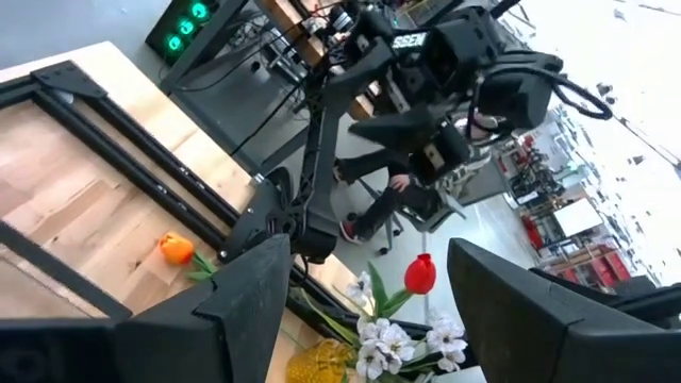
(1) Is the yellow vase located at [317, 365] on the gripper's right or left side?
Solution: left
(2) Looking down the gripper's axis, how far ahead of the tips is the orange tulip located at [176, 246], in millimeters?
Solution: 301 mm
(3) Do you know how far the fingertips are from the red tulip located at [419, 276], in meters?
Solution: 0.257 m
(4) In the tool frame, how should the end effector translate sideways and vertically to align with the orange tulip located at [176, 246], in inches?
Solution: left by 9.0 in / down by 6.4 in
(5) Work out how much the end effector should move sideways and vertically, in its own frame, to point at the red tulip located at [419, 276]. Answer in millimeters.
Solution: right by 67 mm / down by 142 mm
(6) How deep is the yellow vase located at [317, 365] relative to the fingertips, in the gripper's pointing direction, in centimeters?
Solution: 28.3 cm
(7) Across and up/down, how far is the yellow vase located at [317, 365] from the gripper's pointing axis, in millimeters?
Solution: left by 48 mm / down by 345 mm
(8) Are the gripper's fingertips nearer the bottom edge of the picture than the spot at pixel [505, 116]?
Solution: yes
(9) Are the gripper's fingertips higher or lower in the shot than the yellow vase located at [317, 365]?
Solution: higher
